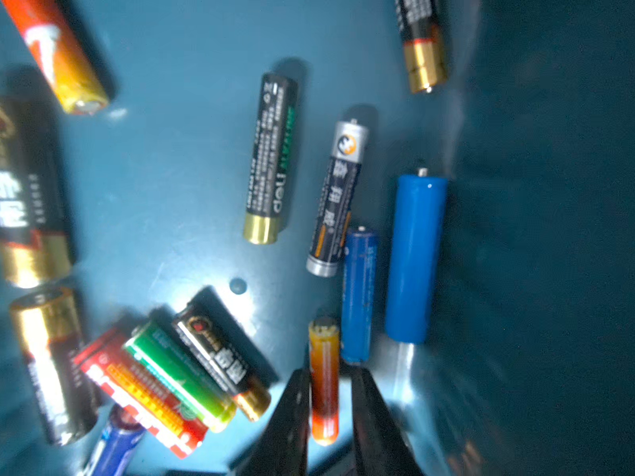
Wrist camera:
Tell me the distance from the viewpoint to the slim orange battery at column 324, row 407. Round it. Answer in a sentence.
By my estimate, the slim orange battery at column 324, row 407 is 9 centimetres from the camera.
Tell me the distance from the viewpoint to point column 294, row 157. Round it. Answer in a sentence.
By my estimate, point column 294, row 157 is 8 centimetres from the camera.
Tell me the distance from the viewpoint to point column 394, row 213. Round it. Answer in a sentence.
By my estimate, point column 394, row 213 is 9 centimetres from the camera.
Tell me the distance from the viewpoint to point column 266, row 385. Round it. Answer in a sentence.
By my estimate, point column 266, row 385 is 10 centimetres from the camera.
